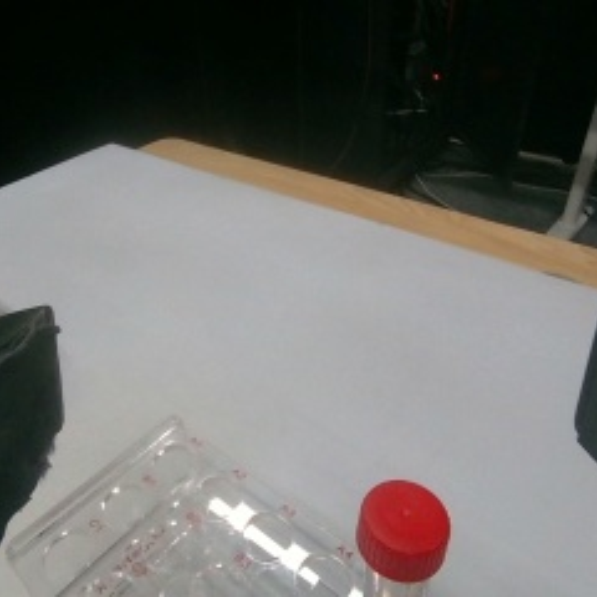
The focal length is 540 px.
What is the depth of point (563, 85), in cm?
187.2
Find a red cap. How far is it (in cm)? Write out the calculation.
Position in the image: (404, 521)
Edge pixels: (358, 523), (449, 539)
Span in the image = sqrt((449 - 358)^2 + (539 - 523)^2) = 92 px
Real span ≈ 2.0 cm
Distance = focal length * real span / span in the image = 540 * 2.0 / 92 = 11.7 cm
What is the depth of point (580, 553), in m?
0.24
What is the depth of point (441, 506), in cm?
12.8
